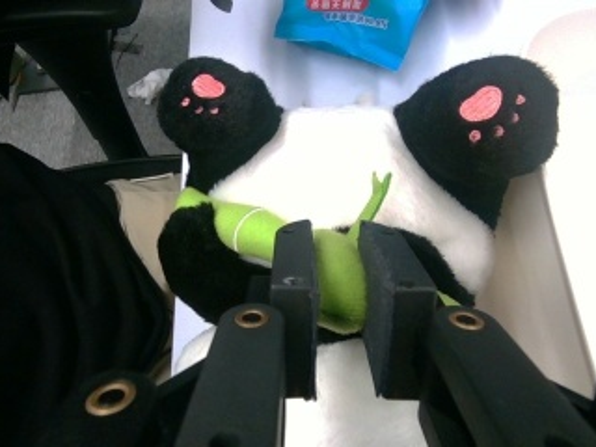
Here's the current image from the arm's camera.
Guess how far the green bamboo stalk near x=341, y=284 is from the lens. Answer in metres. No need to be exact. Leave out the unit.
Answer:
0.10
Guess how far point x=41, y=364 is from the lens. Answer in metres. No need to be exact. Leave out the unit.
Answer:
0.34
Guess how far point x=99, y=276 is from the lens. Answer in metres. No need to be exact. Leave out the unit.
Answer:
0.39
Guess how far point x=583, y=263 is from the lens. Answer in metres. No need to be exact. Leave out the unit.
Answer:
0.28
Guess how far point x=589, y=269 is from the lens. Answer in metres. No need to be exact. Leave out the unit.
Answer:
0.28
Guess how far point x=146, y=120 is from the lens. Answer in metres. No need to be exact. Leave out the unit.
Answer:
1.19
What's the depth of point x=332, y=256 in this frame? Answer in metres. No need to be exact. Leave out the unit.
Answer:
0.11
